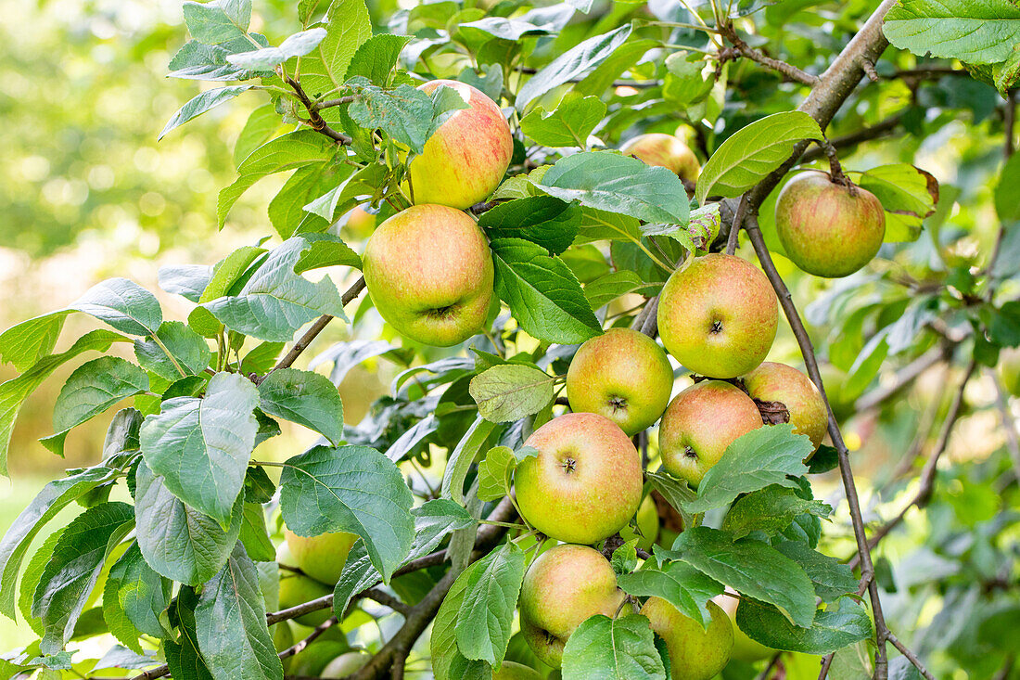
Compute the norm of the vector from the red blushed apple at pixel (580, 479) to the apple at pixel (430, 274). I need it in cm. About 12.8 centimetres, straight-line.
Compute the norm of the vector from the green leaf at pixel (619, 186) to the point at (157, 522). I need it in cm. About 27.7 centimetres, straight-line.
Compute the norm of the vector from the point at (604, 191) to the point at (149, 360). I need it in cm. About 24.9 centimetres, straight-line.
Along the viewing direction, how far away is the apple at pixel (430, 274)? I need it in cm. It's 53.6 centimetres away.
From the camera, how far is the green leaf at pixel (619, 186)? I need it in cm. Around 53.3 centimetres.
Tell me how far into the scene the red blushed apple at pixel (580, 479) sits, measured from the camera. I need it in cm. Around 52.6 centimetres.
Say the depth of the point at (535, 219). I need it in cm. Looks like 55.7 centimetres.
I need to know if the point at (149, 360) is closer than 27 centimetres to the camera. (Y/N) N.
